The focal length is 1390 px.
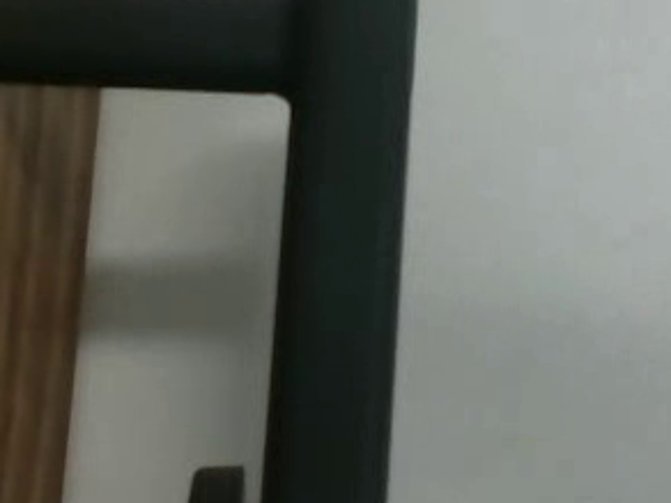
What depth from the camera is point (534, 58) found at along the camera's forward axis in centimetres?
23.9

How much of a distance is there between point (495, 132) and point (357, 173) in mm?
92

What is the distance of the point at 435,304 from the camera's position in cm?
23.4

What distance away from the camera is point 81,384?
0.787 ft

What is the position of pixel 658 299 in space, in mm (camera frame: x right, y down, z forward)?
(53, 8, 230)

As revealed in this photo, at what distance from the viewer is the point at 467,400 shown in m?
0.231

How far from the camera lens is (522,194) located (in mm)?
235

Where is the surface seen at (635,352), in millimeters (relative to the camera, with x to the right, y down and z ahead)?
(49, 17, 229)

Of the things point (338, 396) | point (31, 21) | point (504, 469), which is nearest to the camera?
point (338, 396)

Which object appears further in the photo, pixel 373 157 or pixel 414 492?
pixel 414 492

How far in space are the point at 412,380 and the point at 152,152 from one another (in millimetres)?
61

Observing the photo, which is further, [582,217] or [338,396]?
[582,217]

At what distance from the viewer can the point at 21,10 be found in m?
0.174

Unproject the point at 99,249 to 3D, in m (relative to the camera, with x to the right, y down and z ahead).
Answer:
(-0.041, 0.000, 0.243)

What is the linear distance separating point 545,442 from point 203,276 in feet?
0.212

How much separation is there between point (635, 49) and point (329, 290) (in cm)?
11.0

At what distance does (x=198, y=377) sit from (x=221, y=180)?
0.114ft

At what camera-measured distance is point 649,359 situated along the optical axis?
0.228 meters

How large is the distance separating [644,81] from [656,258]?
0.100ft

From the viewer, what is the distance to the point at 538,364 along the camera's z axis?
230 millimetres

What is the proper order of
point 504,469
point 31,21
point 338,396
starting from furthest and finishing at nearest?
point 504,469 → point 31,21 → point 338,396

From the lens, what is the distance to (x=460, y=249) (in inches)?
9.26

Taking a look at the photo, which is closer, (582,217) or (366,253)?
(366,253)
